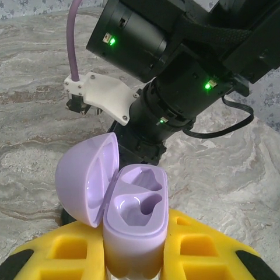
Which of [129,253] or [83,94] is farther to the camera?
[83,94]

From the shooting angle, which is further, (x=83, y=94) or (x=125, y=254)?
(x=83, y=94)

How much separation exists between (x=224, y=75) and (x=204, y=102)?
0.092ft

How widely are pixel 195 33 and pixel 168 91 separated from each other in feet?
0.19

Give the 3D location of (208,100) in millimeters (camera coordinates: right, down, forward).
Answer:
(59, -35, 202)

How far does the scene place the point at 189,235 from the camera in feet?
0.23

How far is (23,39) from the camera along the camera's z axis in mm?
467

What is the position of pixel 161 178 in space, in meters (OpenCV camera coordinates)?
(0.009, 0.015, 0.090)

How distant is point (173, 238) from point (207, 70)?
14.9 centimetres

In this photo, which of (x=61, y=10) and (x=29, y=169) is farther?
(x=61, y=10)

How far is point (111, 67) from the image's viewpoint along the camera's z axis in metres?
0.52

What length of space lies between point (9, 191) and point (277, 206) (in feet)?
1.48

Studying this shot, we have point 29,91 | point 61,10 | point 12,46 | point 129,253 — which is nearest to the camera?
point 129,253

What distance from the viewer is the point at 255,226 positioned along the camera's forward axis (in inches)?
15.09

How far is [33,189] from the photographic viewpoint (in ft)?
0.94

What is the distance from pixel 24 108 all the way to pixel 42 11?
368mm

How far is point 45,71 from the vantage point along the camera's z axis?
431 mm

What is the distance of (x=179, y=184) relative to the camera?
0.38m

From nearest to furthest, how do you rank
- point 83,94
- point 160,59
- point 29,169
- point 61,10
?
point 160,59, point 83,94, point 29,169, point 61,10

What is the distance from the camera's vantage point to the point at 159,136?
24.7cm

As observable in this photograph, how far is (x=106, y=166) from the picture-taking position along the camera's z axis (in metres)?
0.09

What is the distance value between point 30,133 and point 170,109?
225 millimetres

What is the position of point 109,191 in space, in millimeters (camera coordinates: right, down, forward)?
(-11, 19, 82)
